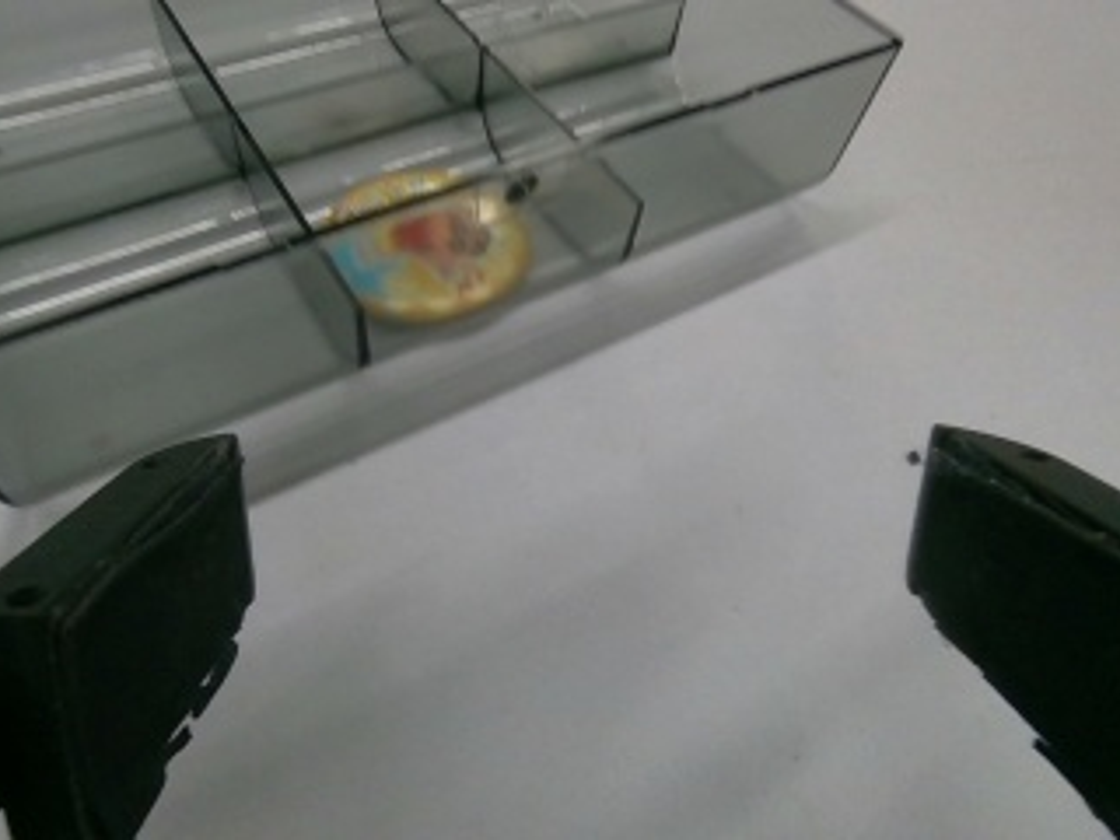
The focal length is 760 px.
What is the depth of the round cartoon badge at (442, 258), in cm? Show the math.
Physical span ≈ 3.2 cm
Edge pixels: (350, 289), (526, 231)
Span in the image = √((526 - 350)² + (289 - 231)²) = 185 px
Distance = focal length · physical span / span in the image = 760 · 3.2 / 185 = 13.1 cm
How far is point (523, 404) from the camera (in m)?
0.150
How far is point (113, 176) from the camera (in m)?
0.152
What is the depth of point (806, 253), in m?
0.180
